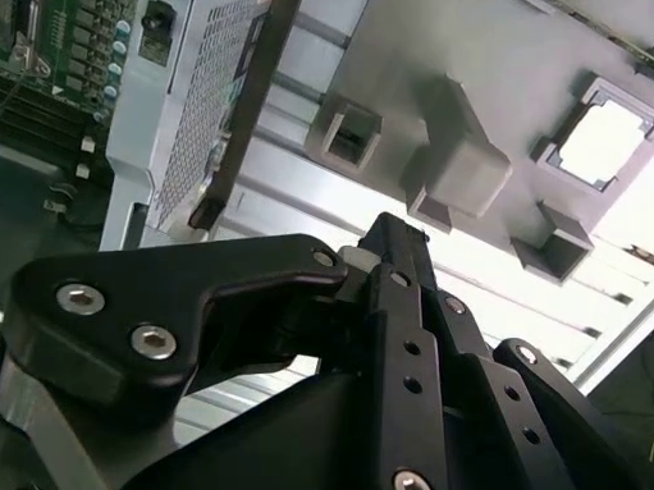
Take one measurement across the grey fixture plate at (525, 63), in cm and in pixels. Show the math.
Actual span: about 21.6 cm
Edges: (352, 39), (636, 175)
Apparent span = sqrt((636 - 352)^2 + (175 - 39)^2) = 315 px
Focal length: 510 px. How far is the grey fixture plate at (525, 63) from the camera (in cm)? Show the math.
Distance from the camera = focal length * actual span / apparent span = 510 * 21.6 / 315 = 35.0 cm
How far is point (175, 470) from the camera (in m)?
0.06
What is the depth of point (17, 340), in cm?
6.8
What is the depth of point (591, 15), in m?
0.30
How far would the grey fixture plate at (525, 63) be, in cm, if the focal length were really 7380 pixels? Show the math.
Distance from the camera = focal length * actual span / apparent span = 7380 * 21.6 / 315 = 506.1 cm
